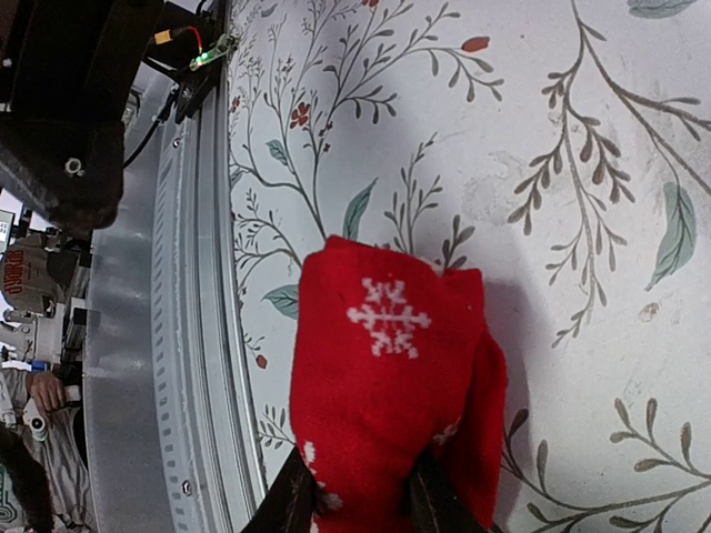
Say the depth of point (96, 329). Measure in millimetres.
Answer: ~457mm
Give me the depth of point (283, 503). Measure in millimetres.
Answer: ~64mm
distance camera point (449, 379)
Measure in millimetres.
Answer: ~73mm
